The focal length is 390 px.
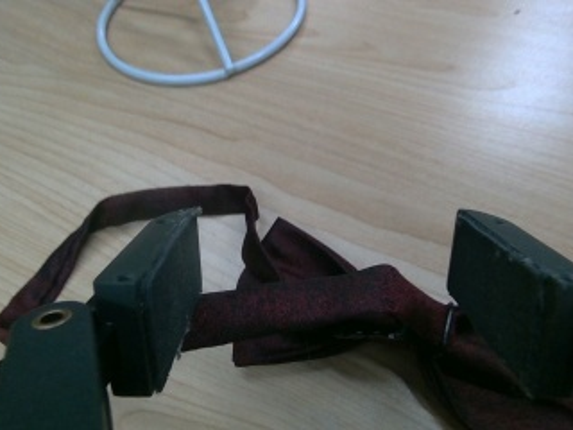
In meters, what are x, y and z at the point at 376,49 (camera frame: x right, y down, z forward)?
(0.053, -0.097, 0.226)

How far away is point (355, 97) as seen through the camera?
20.8 centimetres

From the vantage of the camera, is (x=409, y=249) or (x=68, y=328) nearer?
(x=68, y=328)

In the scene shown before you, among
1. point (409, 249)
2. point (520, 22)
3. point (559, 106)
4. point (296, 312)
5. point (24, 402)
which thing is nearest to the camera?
point (24, 402)

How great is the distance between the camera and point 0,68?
0.804 ft

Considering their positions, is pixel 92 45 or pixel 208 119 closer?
pixel 208 119

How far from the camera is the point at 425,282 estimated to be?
154 mm

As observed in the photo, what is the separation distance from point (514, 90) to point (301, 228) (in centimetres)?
13.7

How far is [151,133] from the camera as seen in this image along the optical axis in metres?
0.207

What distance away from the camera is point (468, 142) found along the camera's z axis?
18.7 centimetres

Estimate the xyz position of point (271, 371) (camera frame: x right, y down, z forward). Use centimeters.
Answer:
(-0.5, 5.8, 14.3)

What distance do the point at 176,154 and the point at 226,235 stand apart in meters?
0.055

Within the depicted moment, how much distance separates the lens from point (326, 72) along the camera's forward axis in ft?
0.720

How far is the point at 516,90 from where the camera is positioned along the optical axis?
0.659ft

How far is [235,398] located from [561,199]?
0.521ft

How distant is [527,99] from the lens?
0.198m

